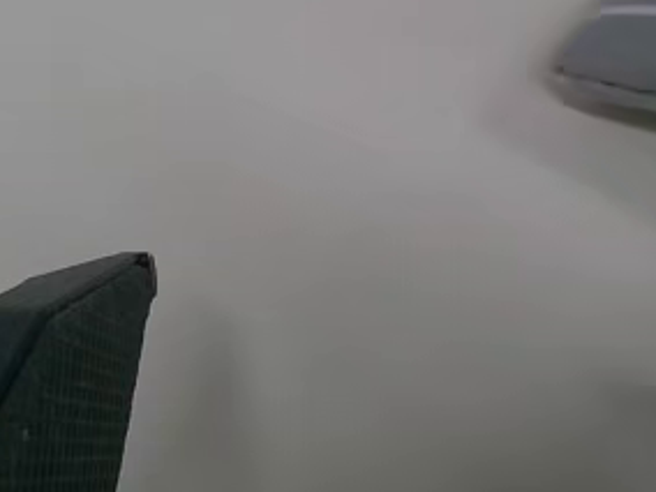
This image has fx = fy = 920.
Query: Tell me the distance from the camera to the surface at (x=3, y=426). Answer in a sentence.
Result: The z-distance from the camera to the surface at (x=3, y=426) is 6.7 centimeters.
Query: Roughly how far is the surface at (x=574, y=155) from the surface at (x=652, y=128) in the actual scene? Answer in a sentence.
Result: The surface at (x=574, y=155) and the surface at (x=652, y=128) are 1.4 centimeters apart.
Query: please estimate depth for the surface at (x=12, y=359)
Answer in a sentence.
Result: In this image, the depth of the surface at (x=12, y=359) is roughly 7.0 centimeters.
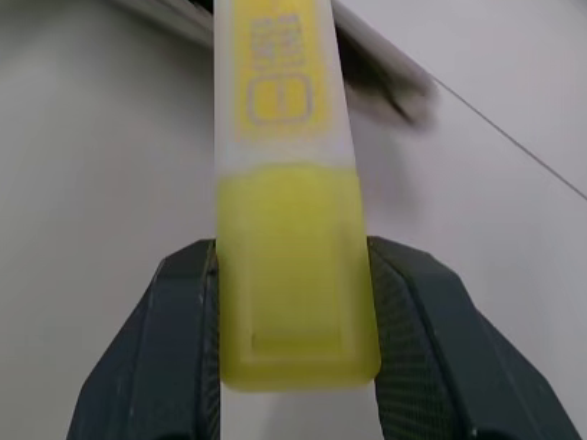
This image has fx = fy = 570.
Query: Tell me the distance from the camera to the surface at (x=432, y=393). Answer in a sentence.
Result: The z-distance from the camera to the surface at (x=432, y=393) is 6.5 centimeters.
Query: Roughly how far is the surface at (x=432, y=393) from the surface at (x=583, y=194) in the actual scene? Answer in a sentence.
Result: The surface at (x=432, y=393) and the surface at (x=583, y=194) are 27.7 centimeters apart.
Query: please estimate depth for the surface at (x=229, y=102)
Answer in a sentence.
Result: In this image, the depth of the surface at (x=229, y=102) is roughly 10.8 centimeters.
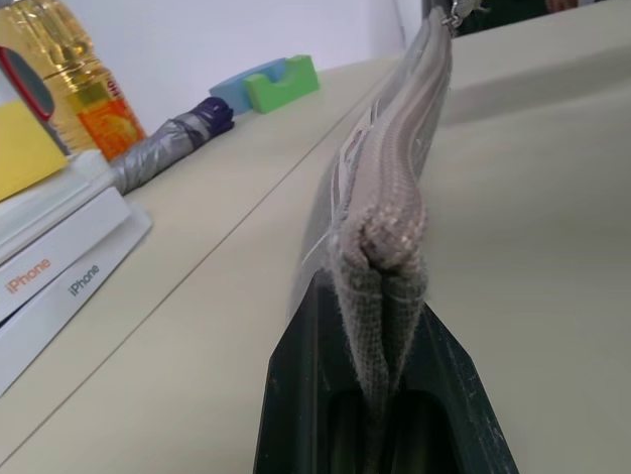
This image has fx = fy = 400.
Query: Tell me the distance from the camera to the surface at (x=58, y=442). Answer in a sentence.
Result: The z-distance from the camera to the surface at (x=58, y=442) is 18.6 centimeters.
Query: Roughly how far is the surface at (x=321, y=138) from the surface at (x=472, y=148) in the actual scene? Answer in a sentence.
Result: The surface at (x=321, y=138) and the surface at (x=472, y=148) are 17.7 centimeters apart.
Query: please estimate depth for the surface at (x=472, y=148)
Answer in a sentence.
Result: In this image, the depth of the surface at (x=472, y=148) is roughly 26.9 centimeters.
